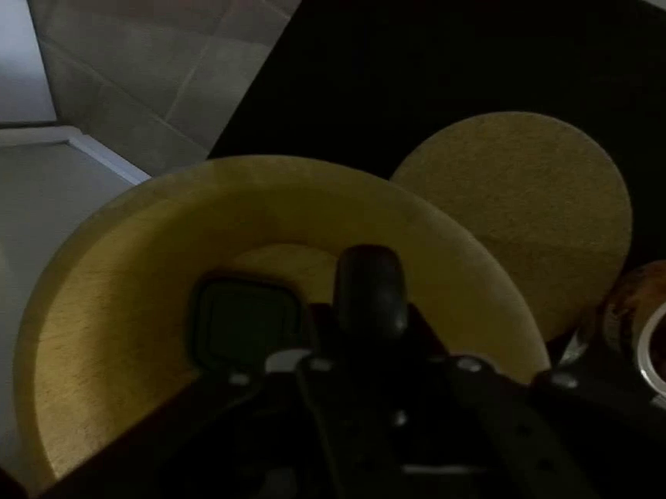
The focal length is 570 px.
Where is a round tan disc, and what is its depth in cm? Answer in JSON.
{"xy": [511, 171], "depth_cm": 40.6}
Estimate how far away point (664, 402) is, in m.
0.396
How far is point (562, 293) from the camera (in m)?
0.425
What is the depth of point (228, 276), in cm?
46.2
